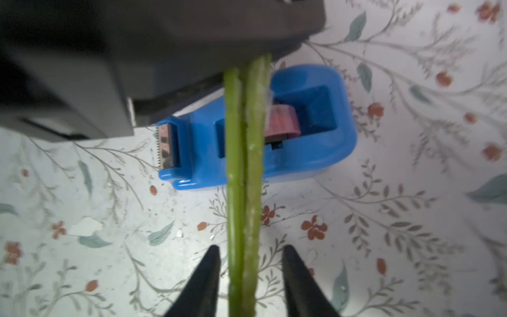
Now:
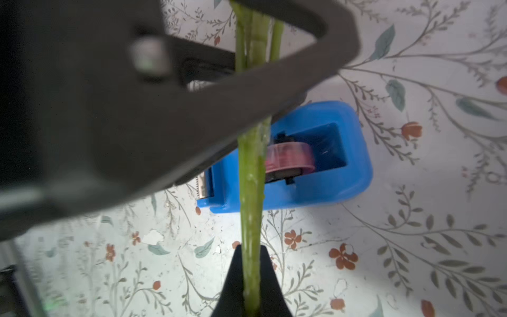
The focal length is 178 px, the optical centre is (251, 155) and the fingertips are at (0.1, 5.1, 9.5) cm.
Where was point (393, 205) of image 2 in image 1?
[358, 177]
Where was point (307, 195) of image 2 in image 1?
[293, 161]
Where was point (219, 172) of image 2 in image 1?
[187, 140]
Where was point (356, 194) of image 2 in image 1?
[341, 160]
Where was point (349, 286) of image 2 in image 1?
[319, 255]
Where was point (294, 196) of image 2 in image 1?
[278, 162]
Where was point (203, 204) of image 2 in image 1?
[167, 175]
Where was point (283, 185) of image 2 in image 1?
[269, 150]
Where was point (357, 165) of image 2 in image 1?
[344, 129]
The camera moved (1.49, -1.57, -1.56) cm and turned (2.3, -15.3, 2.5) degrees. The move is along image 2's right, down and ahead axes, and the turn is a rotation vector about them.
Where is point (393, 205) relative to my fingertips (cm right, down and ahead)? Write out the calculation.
In image 1: (358, 177)
Lens distortion: small
With the camera's turn undone = (358, 177) rotated by (-2.3, 15.3, -2.5) degrees = (440, 184)
Disparity in x = 440 - 393 = 47 px
Pixels from centre = 440 - 251 = 189 px
Depth = (focal length × move right - pixels from centre × move ahead) / disparity = (178 × 1.49 - 189 × (-1.56)) / 47 = (265.22 - (-294.84)) / 47 = 560.06 / 47 = 11.9 cm
Right of the camera = (x - centre x) × depth / focal length = (393 - 251) × 11.9 / 178 = 9.5 cm
Down from the camera = (y - centre y) × depth / focal length = (205 - 155) × 11.9 / 178 = 3.3 cm
Offset = (right, down, depth) - fingertips = (9.5, 3.3, 11.9) - (0.1, 5.1, 9.5) = (9.4, -1.8, 2.4) cm
Between the fingers? no
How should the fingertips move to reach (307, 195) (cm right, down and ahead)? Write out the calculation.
In image 1: (293, 161)
Lens distortion: small
With the camera's turn undone = (293, 161) rotated by (-2.3, 15.3, -2.5) degrees = (349, 166)
Disparity in x = 349 - 307 = 42 px
Pixels from centre = 349 - 251 = 98 px
Depth = (focal length × move right - pixels from centre × move ahead) / disparity = (178 × 1.49 - 98 × (-1.56)) / 42 = (265.22 - (-152.88)) / 42 = 418.1 / 42 = 10.0 cm
Right of the camera ≈ 3.2 cm
Down from the camera ≈ 2.1 cm
Offset = (right, down, depth) - fingertips = (3.2, 2.1, 10.0) - (0.1, 5.1, 9.5) = (3.1, -3.0, 0.5) cm
Between the fingers? no
